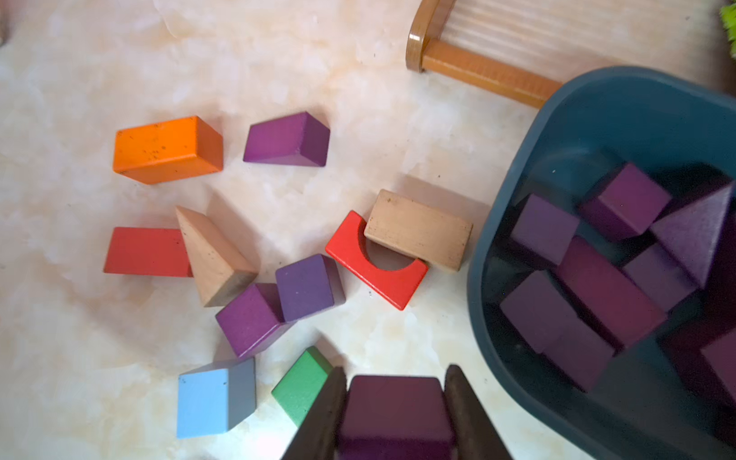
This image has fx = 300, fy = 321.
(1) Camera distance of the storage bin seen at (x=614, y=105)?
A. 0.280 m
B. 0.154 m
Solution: B. 0.154 m
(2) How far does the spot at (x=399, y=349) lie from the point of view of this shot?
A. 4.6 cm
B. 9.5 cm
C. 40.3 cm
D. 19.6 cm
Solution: D. 19.6 cm
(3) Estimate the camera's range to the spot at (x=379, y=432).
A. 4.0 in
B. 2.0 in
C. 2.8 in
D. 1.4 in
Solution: C. 2.8 in
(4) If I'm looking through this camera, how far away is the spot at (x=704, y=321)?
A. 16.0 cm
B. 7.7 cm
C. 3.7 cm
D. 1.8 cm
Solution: A. 16.0 cm
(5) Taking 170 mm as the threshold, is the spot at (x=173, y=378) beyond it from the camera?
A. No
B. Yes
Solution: B. Yes
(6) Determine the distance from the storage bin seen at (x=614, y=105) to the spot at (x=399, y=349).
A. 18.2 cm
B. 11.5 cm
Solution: A. 18.2 cm
